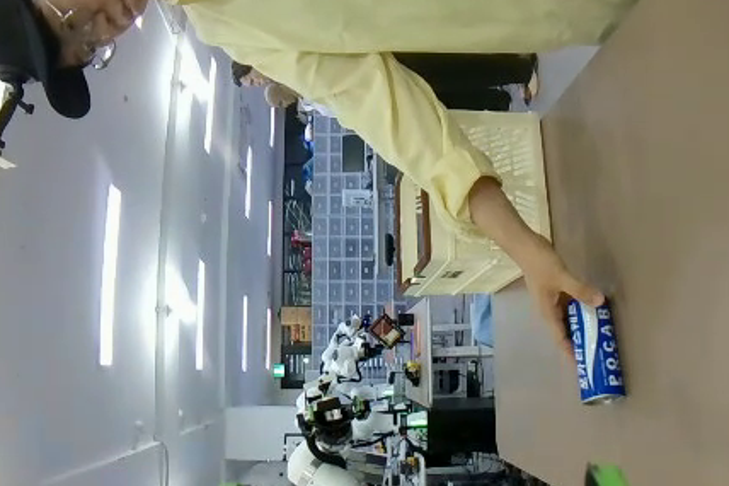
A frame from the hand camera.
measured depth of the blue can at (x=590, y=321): 68.8 centimetres
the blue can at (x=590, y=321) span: 11.1 centimetres
